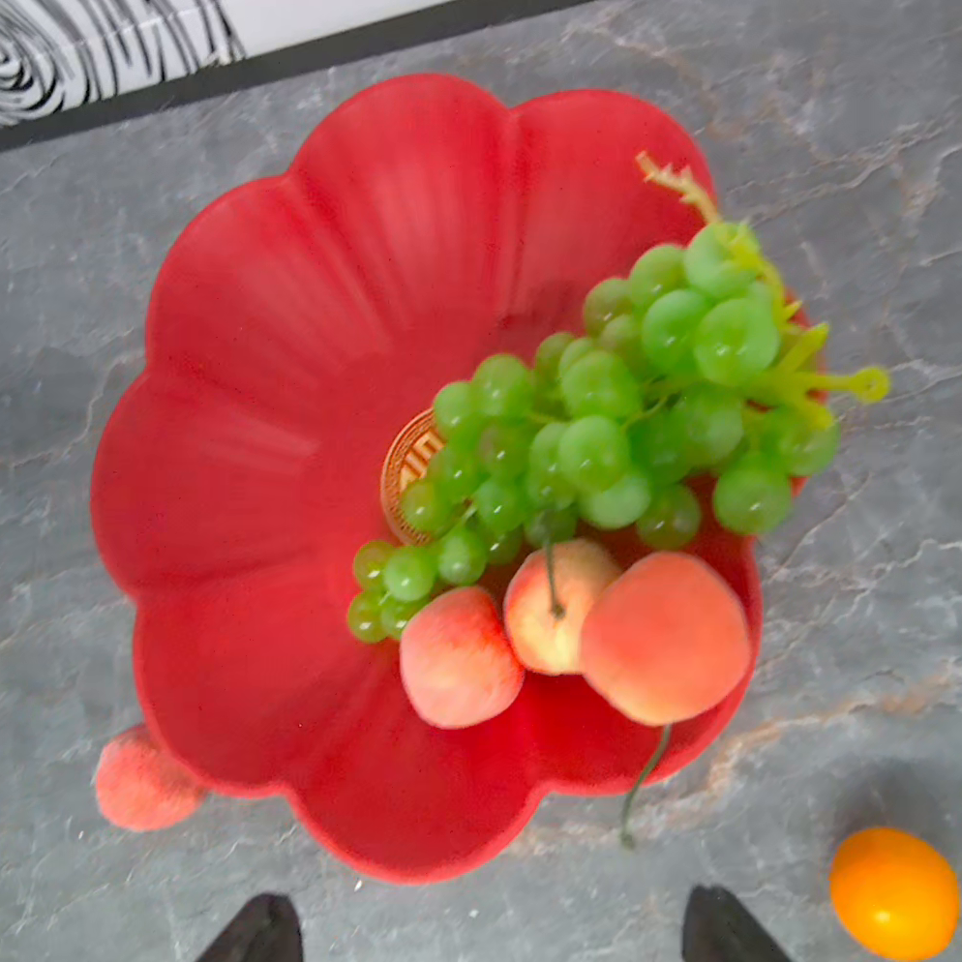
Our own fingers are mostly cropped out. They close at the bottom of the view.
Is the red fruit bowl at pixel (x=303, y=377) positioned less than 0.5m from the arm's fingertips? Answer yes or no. yes
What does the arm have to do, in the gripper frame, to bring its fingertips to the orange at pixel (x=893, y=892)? right by 0.115m / down by 0.073m / forward by 0.059m
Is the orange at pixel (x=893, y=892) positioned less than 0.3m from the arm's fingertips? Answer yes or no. yes
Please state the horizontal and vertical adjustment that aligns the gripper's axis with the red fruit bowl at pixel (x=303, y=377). left by 0.076m / up by 0.024m
